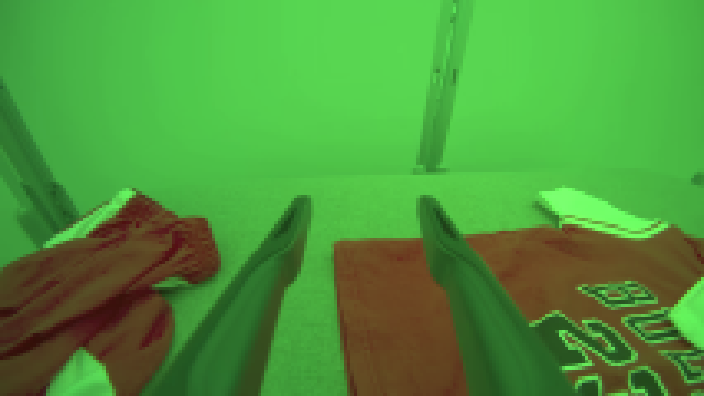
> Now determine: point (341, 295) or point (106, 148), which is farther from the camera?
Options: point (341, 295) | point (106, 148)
point (106, 148)
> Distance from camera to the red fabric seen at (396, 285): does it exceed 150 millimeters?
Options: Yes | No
Yes
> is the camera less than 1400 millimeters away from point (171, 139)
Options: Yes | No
Yes
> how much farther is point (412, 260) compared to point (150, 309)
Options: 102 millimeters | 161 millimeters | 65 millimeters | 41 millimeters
65 millimeters
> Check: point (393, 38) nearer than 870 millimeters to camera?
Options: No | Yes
Yes
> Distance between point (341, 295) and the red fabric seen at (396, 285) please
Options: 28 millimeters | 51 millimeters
51 millimeters
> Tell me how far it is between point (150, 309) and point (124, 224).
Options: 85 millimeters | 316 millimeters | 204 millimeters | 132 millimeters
132 millimeters
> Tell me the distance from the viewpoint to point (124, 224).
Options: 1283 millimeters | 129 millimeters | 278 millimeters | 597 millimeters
278 millimeters
